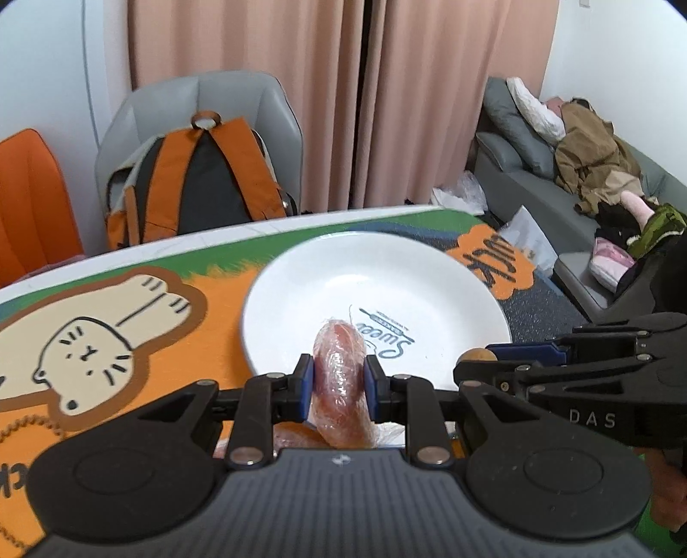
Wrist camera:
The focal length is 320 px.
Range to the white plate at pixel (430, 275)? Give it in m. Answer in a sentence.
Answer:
The distance between the lens and the white plate at pixel (430, 275) is 0.295 m.
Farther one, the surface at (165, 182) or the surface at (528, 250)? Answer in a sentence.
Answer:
Of the surface at (165, 182) and the surface at (528, 250), the one sitting further away is the surface at (528, 250).
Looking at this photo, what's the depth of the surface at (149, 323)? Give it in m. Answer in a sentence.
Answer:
The range from the camera to the surface at (149, 323) is 0.256 m.
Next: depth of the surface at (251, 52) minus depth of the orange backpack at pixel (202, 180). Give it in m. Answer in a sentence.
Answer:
From the viewpoint, the surface at (251, 52) is farther than the orange backpack at pixel (202, 180) by approximately 0.466 m.
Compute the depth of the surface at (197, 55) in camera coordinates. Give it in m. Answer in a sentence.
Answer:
The camera sees the surface at (197, 55) at a depth of 0.937 m.
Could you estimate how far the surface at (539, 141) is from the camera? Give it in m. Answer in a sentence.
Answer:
The camera sees the surface at (539, 141) at a depth of 1.518 m.
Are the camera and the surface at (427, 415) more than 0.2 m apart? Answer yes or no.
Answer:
no
